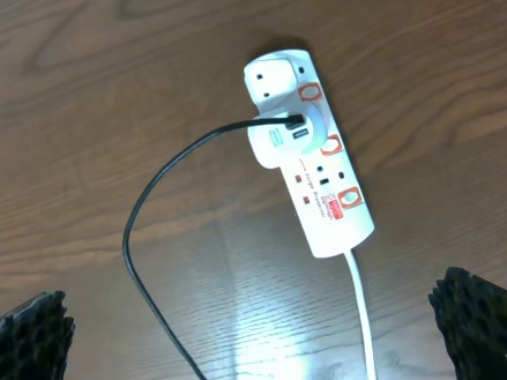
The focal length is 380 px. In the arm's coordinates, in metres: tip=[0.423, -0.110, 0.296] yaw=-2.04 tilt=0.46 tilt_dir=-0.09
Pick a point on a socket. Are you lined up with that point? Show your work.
Socket: pixel (315, 166)
Spot straight below the gripper: (290, 208)
Gap right in the picture ≈ 0.025 m
Gap up in the picture ≈ 0.043 m
Picture right, in the arm's axes = (cos(yaw), sin(yaw)) = (cos(-2.04), sin(-2.04)) = (-0.452, -0.892)
Picture up, in the arm's axes = (-sin(yaw), cos(yaw)) = (0.892, -0.452)
Move = gap right × picture right + gap up × picture up = 0.025 × (-0.452, -0.892) + 0.043 × (0.892, -0.452) = (0.027, -0.042) m
New position = tip + move = (0.423, -0.110) + (0.027, -0.042) = (0.450, -0.152) m
Distance to move = √(0.027² + (-0.042)²) = 0.050 m
Lined up (within 0.02 m)? 0.050 ≥ 0.02, so no
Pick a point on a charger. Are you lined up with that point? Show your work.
Charger: pixel (127, 244)
Spot straight below the gripper: (290, 208)
Gap right in the picture ≈ -0.184 m
Gap up in the picture ≈ -0.045 m
Picture right, in the arm's axes = (cos(yaw), sin(yaw)) = (cos(-2.04), sin(-2.04)) = (-0.452, -0.892)
Picture up, in the arm's axes = (-sin(yaw), cos(yaw)) = (0.892, -0.452)
Move = gap right × picture right + gap up × picture up = -0.184 × (-0.452, -0.892) + (-0.045) × (0.892, -0.452) = (0.043, 0.184) m
New position = tip + move = (0.423, -0.110) + (0.043, 0.184) = (0.466, 0.074) m
Distance to move = √(0.043² + 0.184²) = 0.189 m
Lined up (within 0.02 m)? 0.189 ≥ 0.02, so no
